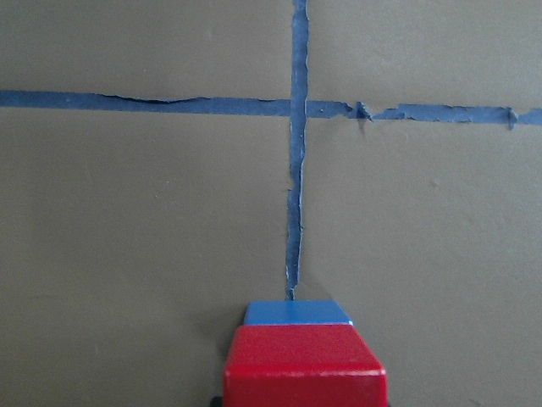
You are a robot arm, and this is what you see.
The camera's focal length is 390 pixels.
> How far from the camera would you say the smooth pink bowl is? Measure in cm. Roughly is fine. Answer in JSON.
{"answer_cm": null}
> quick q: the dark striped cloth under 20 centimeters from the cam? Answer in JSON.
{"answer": null}
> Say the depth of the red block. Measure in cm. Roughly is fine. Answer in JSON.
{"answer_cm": 14}
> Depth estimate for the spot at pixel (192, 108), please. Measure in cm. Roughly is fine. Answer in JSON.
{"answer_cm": 23}
